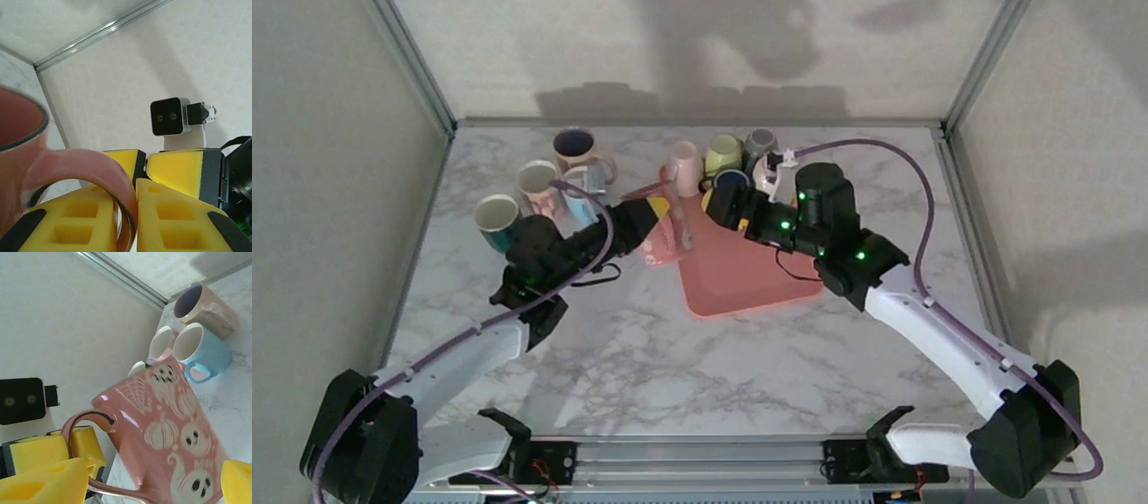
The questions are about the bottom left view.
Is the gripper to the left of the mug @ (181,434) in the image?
yes

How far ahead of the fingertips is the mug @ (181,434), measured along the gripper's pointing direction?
2.2 inches

